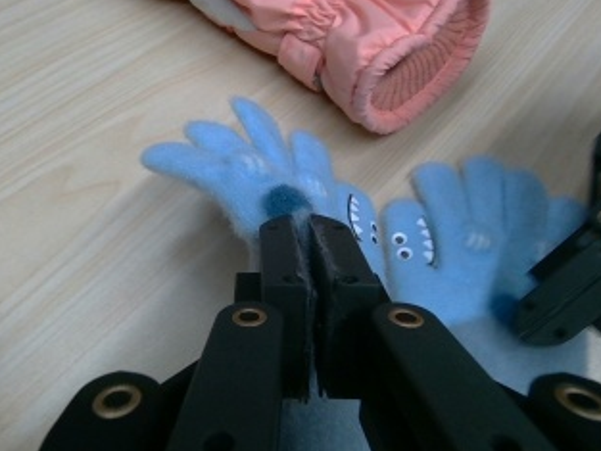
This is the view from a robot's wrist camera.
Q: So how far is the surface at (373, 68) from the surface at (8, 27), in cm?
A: About 19.2cm
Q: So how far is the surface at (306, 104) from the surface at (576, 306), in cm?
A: About 13.7cm
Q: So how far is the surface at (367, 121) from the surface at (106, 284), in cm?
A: About 12.2cm
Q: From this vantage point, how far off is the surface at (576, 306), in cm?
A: About 13.5cm
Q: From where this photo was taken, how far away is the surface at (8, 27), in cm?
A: About 20.4cm
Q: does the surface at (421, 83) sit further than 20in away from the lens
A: No
